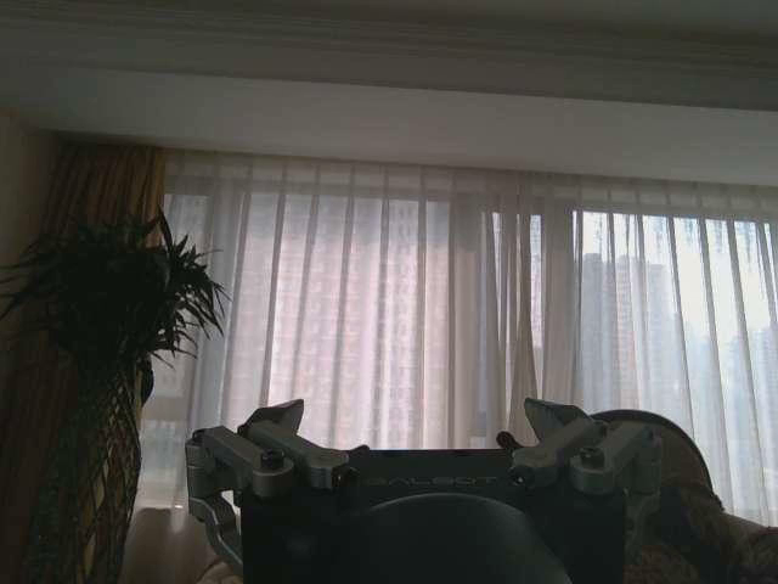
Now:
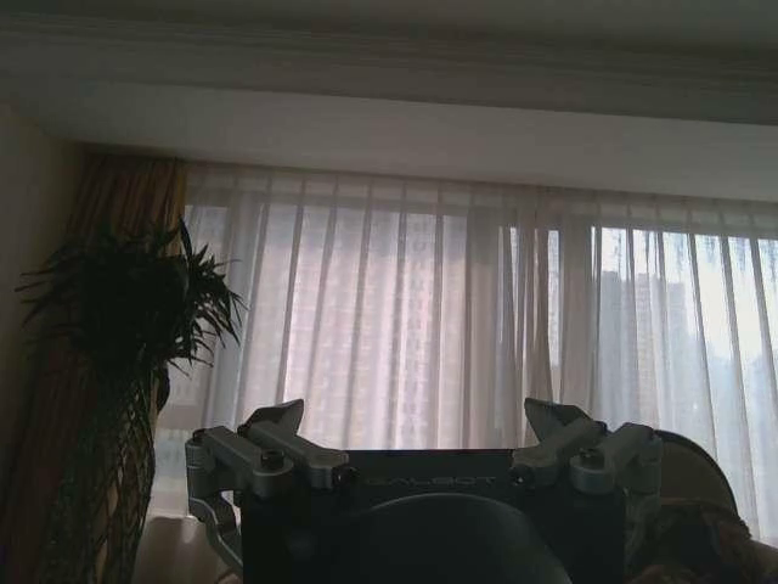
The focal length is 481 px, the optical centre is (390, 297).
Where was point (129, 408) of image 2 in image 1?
[113, 401]
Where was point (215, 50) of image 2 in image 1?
[190, 35]
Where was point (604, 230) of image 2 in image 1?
[585, 214]
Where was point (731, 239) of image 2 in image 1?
[708, 221]
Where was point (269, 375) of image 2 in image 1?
[254, 363]
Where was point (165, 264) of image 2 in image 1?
[145, 255]
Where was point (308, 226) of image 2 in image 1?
[290, 214]
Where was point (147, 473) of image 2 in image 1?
[133, 466]
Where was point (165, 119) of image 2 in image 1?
[141, 107]
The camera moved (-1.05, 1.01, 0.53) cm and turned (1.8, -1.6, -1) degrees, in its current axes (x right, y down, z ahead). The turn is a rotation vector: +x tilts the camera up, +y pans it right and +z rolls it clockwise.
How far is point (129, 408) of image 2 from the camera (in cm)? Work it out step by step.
Match in image 1: (113, 401)
Lens distortion: small
With the camera's turn undone = (113, 401) rotated by (-1.8, 1.6, 1) degrees = (127, 410)
Parallax in x = 127 - 129 = -2 px, too small to triangulate
Depth ≈ 176.6 cm
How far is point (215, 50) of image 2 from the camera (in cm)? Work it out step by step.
Match in image 1: (190, 35)
Lens distortion: small
With the camera's turn undone = (190, 35) rotated by (-1.8, 1.6, 1) degrees = (213, 54)
Parallax in y = 54 - 50 = 4 px, too small to triangulate
Depth ≈ 182.3 cm
